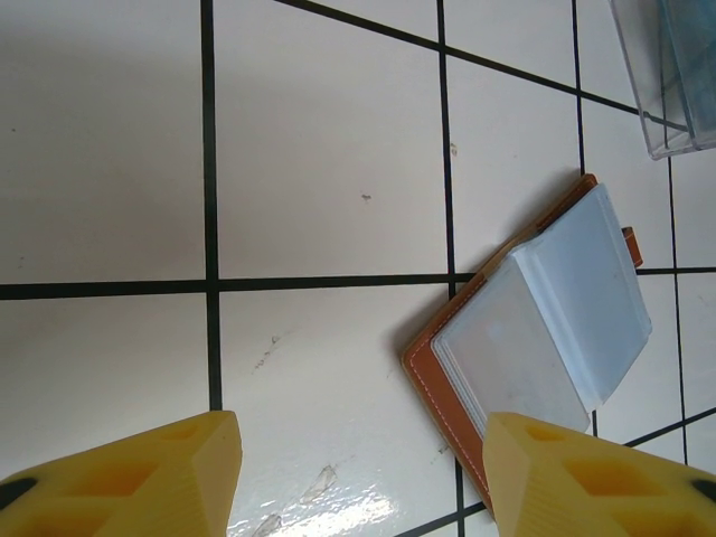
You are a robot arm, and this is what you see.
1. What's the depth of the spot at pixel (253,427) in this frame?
5.6 inches
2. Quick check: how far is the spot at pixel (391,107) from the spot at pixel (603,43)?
6.7 inches
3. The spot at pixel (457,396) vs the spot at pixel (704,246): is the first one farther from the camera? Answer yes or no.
No
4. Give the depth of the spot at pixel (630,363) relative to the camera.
9.2 inches
